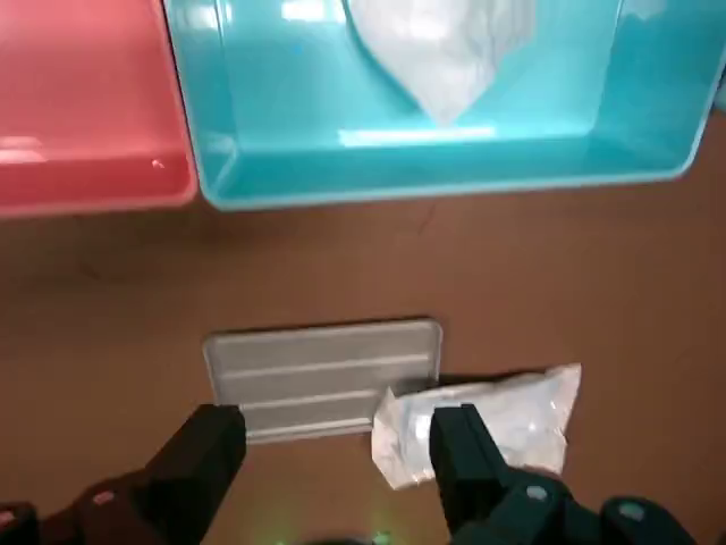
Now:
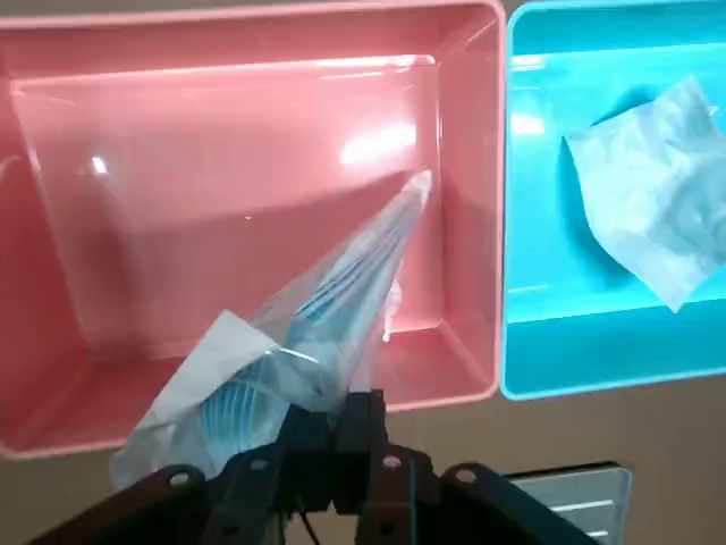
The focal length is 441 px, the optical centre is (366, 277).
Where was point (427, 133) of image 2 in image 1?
out of view
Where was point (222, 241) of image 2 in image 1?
out of view
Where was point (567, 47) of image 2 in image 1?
out of view
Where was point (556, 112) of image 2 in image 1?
out of view
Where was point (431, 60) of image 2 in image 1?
out of view
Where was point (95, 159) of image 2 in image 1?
out of view
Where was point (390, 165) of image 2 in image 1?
out of view
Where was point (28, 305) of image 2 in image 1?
out of view
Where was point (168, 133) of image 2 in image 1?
out of view
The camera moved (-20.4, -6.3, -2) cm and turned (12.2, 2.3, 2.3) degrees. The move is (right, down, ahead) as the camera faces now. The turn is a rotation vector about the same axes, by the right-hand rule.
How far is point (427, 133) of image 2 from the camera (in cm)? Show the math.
In image 1: out of view, so can't triangulate
Estimated depth ≈ 33.9 cm
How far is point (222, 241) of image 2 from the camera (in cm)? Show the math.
In image 1: out of view, so can't triangulate
Estimated depth ≈ 34.7 cm
